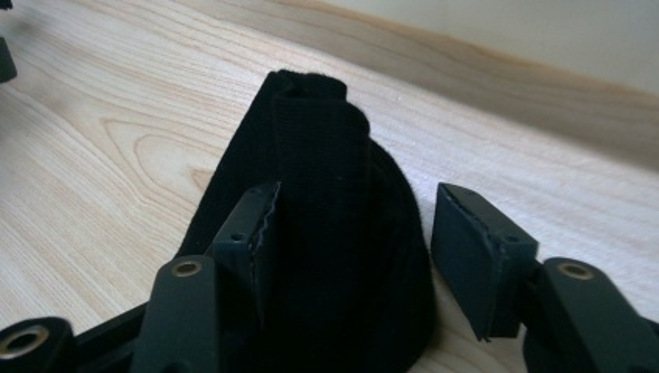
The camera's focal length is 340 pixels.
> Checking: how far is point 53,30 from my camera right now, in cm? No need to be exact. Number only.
22
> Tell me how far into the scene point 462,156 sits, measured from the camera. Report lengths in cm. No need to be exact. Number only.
12
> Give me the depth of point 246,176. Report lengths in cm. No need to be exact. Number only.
11
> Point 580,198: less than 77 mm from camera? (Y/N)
N
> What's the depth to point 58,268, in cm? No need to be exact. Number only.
17
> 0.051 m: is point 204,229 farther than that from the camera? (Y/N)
Y
